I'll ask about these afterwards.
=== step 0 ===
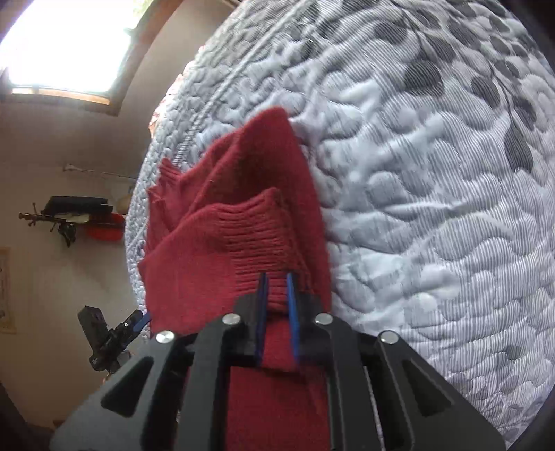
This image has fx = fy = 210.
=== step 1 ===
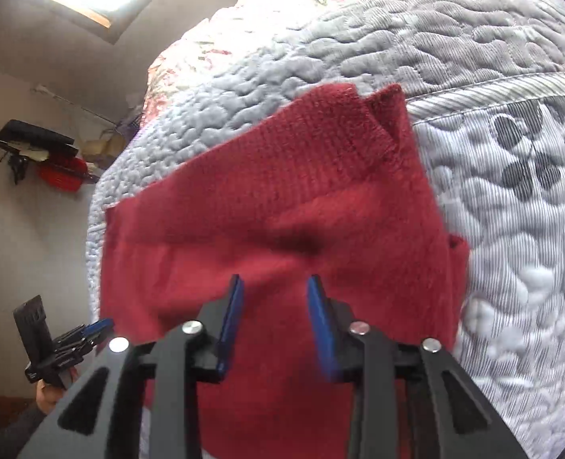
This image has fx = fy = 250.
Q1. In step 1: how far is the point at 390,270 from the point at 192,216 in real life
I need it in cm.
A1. Roughly 16.6 centimeters.

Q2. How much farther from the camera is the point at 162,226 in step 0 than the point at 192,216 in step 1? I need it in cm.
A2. 11.3 centimeters.

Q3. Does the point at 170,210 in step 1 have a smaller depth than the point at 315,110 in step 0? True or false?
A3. False.

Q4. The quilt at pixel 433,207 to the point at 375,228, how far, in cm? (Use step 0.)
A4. Roughly 3.4 centimeters.

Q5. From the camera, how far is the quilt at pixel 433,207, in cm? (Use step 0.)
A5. Roughly 8.4 centimeters.

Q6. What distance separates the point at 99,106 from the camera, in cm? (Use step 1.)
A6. Roughly 169.2 centimeters.

